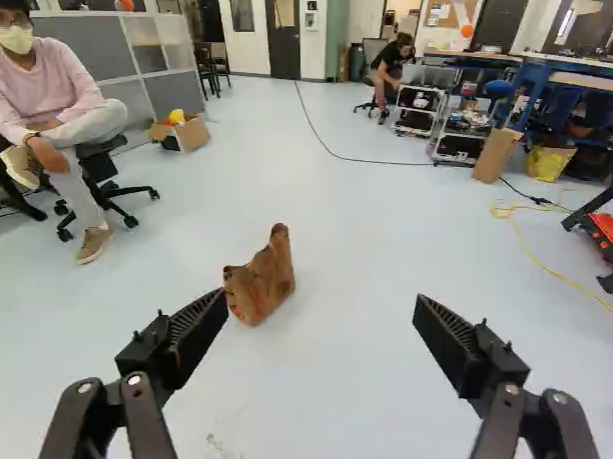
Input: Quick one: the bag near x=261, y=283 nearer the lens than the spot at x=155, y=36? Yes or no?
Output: yes
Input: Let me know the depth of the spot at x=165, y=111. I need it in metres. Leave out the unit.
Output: 2.81
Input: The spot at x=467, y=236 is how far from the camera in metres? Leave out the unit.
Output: 1.48
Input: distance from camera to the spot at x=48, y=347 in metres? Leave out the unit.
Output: 0.99
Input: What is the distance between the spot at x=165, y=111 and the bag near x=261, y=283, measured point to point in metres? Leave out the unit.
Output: 2.74
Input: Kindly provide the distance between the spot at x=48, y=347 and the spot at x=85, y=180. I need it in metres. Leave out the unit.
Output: 1.02
